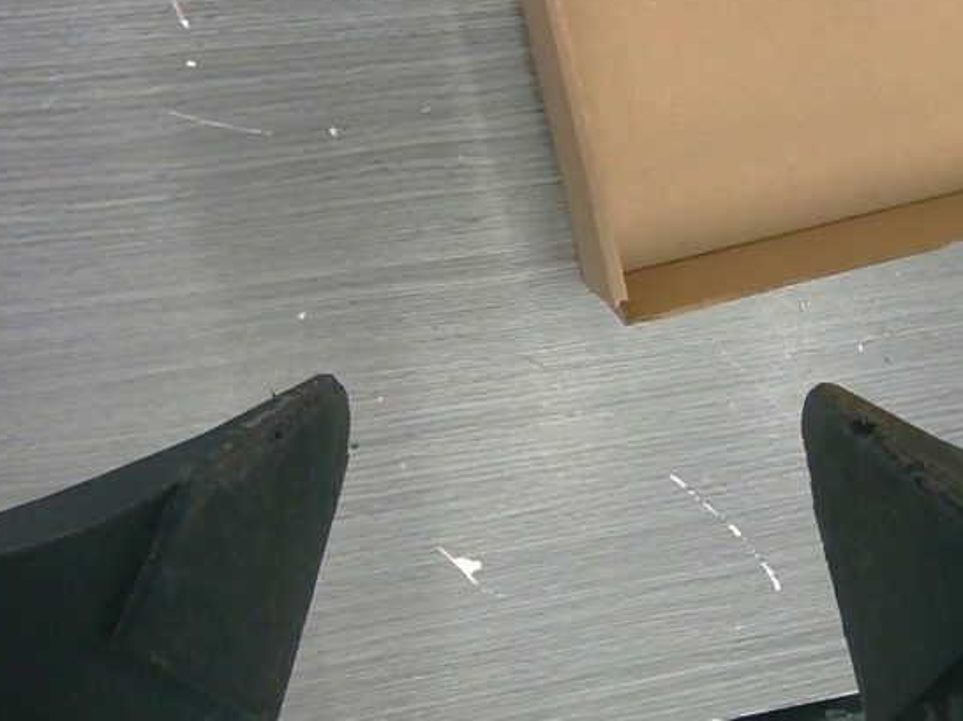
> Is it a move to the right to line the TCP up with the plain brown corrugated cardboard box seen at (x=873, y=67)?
yes
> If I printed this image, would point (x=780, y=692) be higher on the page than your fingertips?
No.
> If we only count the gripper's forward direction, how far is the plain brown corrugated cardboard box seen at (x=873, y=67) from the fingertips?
I'd say 19.9 cm.
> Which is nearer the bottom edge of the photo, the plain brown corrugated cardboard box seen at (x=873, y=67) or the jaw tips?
The jaw tips are closer to the bottom edge than the plain brown corrugated cardboard box seen at (x=873, y=67).
